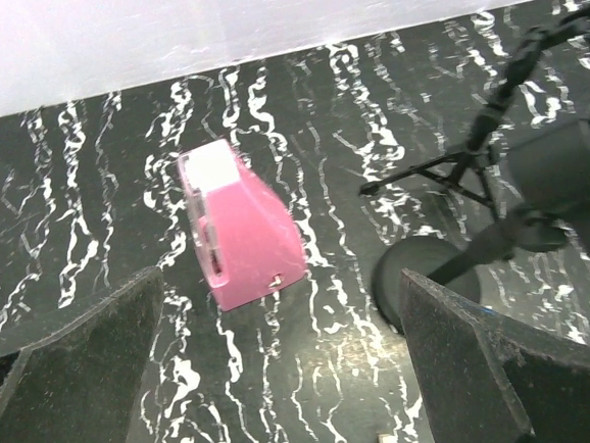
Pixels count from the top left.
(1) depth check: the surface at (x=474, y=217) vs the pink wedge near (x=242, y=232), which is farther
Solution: The surface at (x=474, y=217) is the more distant one.
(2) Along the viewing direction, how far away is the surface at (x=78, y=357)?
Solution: I'd estimate 0.088 m.
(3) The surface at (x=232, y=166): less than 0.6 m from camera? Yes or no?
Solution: yes
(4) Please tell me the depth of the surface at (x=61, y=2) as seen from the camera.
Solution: Approximately 0.458 m.
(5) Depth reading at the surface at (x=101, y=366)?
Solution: Maybe 0.100 m.
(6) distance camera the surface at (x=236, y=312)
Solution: 0.431 m, roughly.
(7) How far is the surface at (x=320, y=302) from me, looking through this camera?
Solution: 0.430 m or so.
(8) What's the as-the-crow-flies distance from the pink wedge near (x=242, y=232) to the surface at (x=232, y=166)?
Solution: Around 0.063 m.
